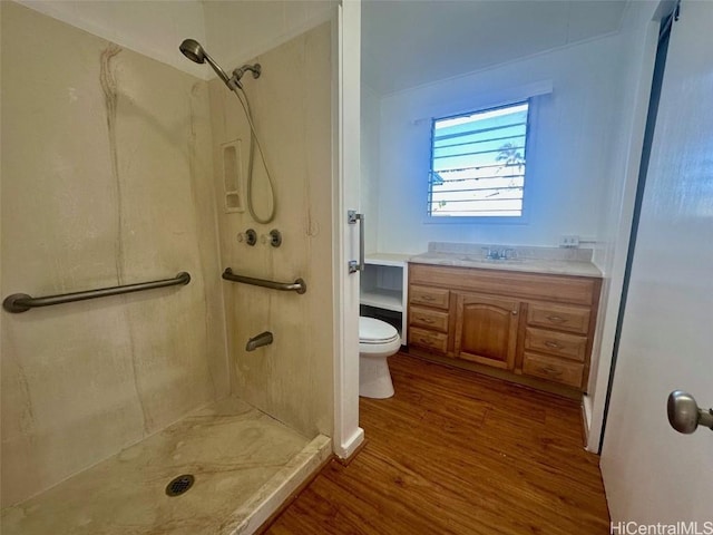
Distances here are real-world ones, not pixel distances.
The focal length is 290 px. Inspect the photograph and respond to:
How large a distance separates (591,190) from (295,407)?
2.38 meters

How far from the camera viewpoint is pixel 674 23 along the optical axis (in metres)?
0.90

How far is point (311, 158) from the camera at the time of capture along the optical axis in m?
1.19

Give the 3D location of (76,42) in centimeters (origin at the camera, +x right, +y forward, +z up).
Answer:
(-107, 110, 86)

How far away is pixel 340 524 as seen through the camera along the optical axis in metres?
1.06

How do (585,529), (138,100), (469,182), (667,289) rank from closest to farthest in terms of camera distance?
(667,289) < (585,529) < (138,100) < (469,182)

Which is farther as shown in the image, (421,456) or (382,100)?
(382,100)

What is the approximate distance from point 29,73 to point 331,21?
1.08 m

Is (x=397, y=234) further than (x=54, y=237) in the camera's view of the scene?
Yes

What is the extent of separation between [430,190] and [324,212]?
1687mm

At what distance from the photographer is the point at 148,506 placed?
110 cm

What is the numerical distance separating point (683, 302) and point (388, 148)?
249 centimetres

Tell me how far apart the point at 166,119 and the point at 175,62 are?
0.91 ft

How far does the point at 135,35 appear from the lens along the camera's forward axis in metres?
1.24

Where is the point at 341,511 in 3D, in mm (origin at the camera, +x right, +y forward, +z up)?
(-58, 1111, -943)

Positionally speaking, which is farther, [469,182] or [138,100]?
[469,182]

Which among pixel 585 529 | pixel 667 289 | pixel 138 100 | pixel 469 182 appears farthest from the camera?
pixel 469 182

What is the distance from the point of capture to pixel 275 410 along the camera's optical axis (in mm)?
1556

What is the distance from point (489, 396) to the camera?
1843 mm

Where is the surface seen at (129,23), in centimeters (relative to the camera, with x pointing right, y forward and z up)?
(-97, 122, 104)

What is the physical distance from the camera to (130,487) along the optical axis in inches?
46.3

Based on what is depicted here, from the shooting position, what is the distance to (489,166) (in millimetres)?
2320

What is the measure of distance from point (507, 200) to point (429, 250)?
0.75 m
